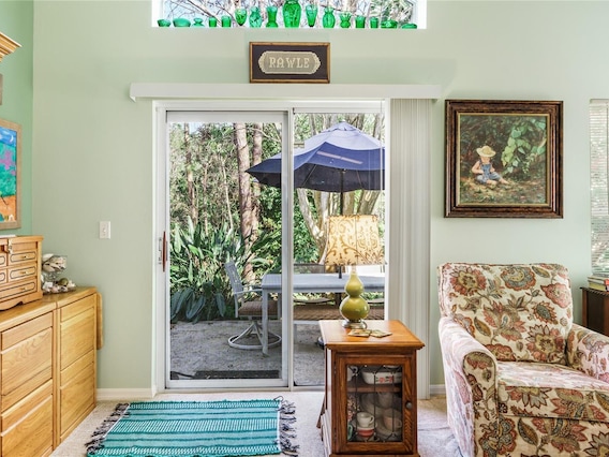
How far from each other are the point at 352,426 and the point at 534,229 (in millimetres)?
2003

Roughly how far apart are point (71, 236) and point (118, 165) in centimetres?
58

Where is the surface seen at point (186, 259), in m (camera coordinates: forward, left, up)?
(3.28, 0.87, -0.22)

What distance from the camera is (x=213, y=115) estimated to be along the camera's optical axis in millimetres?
3241

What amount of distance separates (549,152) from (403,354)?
78.1 inches

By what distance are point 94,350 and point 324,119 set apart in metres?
2.25

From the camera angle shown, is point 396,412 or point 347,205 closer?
point 396,412

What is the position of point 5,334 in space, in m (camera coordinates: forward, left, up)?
(1.98, 1.34, -0.47)

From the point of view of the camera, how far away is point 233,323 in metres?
3.29

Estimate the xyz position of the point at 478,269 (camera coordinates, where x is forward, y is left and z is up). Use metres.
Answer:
(2.77, -1.05, -0.25)

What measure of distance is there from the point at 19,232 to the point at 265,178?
5.47ft

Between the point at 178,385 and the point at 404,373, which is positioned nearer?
the point at 404,373

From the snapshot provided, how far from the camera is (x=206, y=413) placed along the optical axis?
9.33 ft

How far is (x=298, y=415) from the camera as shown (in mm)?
2858

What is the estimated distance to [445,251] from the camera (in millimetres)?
3230

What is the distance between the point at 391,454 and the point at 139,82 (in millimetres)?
2753

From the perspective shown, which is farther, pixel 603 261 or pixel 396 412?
pixel 603 261

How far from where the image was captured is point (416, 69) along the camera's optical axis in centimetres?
319

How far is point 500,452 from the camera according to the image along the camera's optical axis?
2.10 m

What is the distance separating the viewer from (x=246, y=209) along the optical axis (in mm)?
3281

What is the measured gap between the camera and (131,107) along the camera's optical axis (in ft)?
10.1
